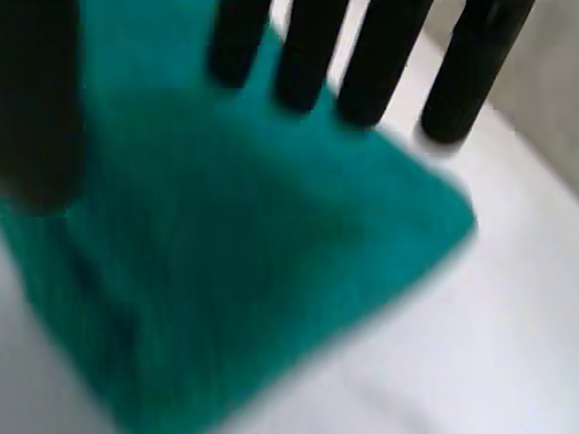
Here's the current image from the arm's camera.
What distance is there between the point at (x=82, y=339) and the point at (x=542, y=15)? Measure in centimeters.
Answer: 63.5
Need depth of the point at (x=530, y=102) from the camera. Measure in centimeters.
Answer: 62.9
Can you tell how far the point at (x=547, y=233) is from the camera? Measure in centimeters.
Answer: 44.4
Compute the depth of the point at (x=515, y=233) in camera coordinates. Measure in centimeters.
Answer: 39.2
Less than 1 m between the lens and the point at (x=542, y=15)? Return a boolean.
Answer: True
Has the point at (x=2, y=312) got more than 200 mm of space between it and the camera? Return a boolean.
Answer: False
